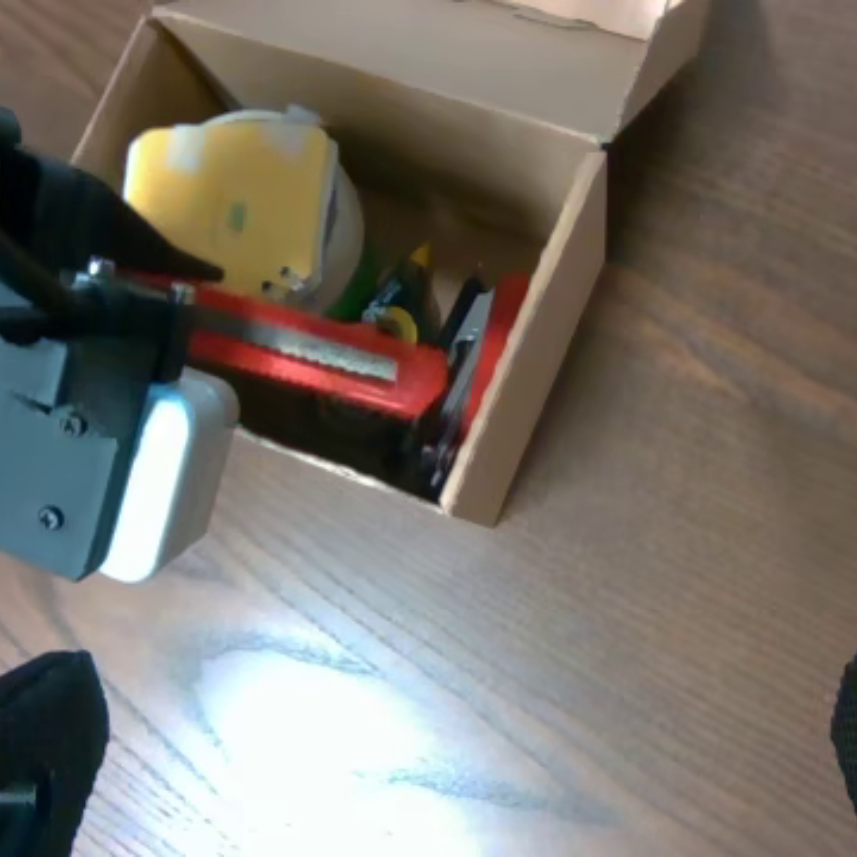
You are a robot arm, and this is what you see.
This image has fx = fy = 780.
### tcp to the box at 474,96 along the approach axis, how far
8.6 in

